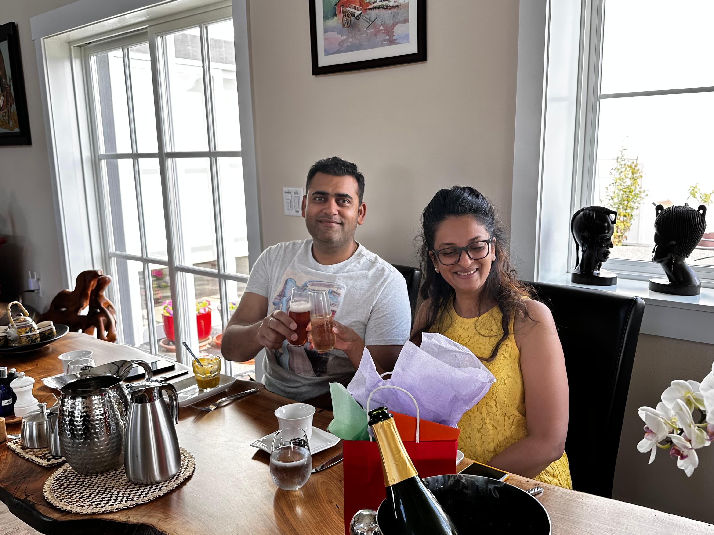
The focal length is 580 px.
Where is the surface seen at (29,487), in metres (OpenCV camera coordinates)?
(-0.62, 0.42, 1.12)

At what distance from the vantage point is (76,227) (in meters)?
3.67

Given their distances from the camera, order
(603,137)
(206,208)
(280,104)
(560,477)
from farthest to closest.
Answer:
(206,208)
(280,104)
(603,137)
(560,477)

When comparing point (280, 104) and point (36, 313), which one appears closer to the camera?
point (280, 104)

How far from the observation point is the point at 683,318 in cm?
152

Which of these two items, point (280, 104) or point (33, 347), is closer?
point (33, 347)

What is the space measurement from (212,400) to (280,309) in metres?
0.42

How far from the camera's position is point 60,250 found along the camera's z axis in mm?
3687

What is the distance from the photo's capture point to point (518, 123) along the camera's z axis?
1.72 metres

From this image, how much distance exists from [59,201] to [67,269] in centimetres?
42

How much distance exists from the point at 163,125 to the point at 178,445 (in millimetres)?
2351

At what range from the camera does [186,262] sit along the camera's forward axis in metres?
3.21

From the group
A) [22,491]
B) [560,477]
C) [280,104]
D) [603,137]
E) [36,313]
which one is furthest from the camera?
[36,313]

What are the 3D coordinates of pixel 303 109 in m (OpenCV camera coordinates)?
(-0.21, -0.62, 2.32)

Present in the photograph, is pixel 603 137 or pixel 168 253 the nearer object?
pixel 603 137

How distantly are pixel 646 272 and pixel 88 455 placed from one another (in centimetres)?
158

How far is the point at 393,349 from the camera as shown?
1.73 metres

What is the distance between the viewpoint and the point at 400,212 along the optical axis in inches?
82.0

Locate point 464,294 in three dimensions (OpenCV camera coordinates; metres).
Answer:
(0.28, 0.07, 1.48)

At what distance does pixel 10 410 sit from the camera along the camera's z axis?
4.72ft

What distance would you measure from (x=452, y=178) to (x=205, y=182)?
5.02 ft

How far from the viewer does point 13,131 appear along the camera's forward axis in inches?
151

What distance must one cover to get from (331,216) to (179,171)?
5.27ft
